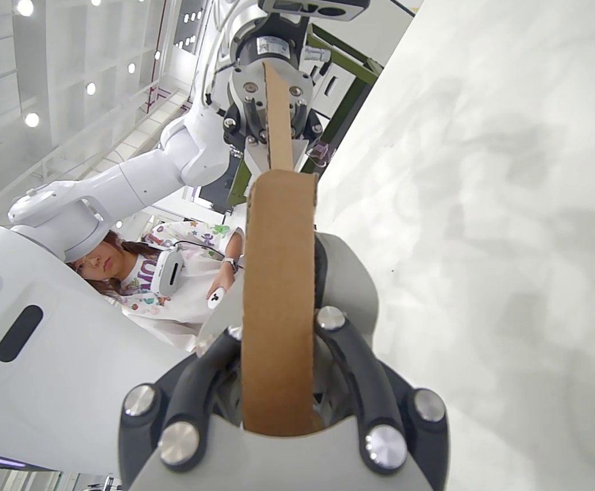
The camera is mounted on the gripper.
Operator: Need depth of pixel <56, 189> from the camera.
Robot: 447 millimetres or so.
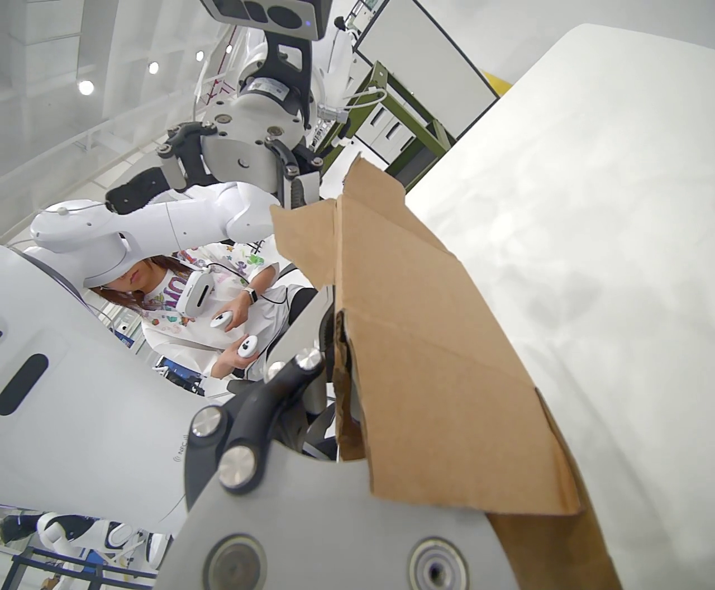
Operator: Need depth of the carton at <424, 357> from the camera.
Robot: 77 millimetres or so.
